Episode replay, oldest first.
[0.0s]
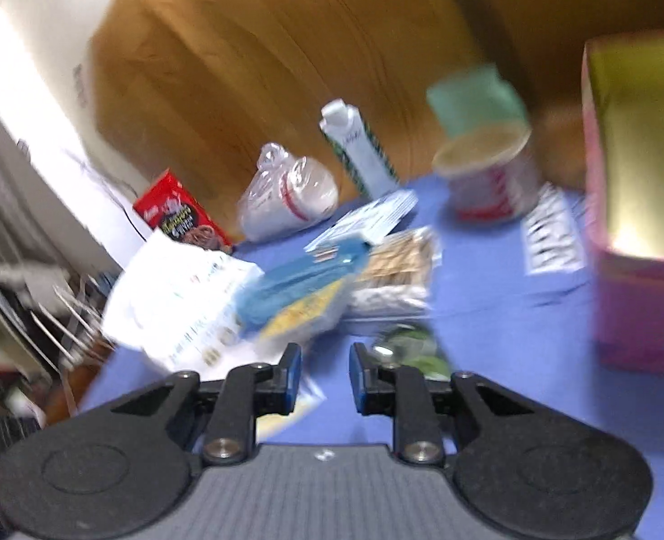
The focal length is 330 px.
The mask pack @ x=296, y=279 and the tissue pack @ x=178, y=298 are 13.4 cm apart.
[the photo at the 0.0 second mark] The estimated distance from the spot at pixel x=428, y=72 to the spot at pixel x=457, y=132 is 12.3 cm.
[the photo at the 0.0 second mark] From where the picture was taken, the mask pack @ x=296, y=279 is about 30.1 cm away.
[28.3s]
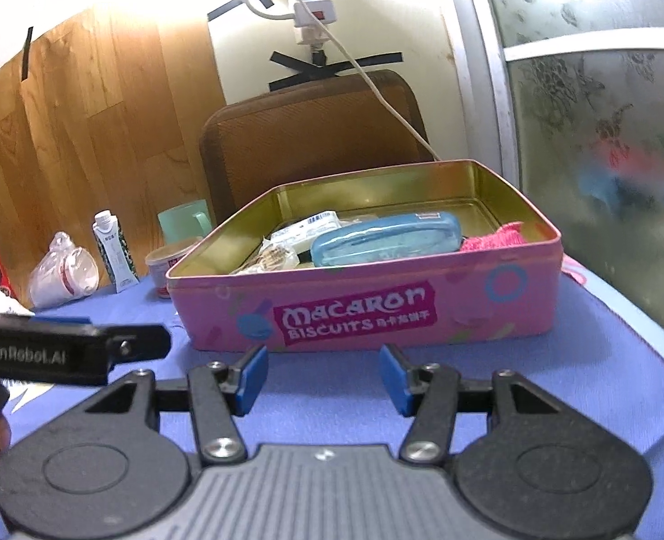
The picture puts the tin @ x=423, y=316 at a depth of 20.6 cm.
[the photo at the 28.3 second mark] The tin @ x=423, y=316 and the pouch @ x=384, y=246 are 10.8 cm apart.
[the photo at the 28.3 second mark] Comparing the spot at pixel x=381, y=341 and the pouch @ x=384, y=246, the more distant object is the pouch @ x=384, y=246.
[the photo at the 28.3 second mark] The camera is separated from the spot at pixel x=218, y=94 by 47.8 cm.
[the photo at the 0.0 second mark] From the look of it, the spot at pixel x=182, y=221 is 52.3 cm from the camera.
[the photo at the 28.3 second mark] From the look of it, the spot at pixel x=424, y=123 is 54.4 cm from the camera.
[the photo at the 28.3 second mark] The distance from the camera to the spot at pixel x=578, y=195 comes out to 38.3 cm.
